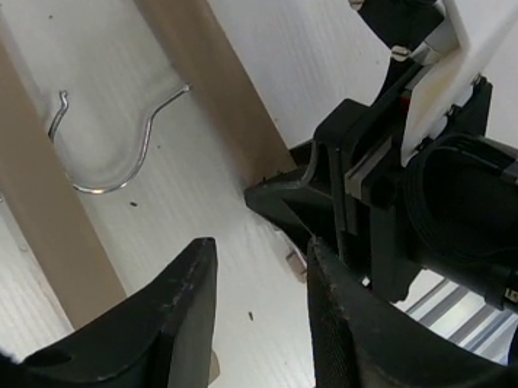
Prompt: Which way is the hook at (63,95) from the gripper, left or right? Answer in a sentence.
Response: Relative to the end effector, the hook at (63,95) falls on the left.

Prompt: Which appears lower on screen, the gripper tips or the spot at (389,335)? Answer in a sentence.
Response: The spot at (389,335) is lower in the shot.

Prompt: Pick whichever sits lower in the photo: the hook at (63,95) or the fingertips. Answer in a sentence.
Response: In the photo, the fingertips appear lower than the hook at (63,95).

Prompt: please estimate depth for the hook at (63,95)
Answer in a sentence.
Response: Judging by eye, the hook at (63,95) is 26.1 centimetres from the camera.

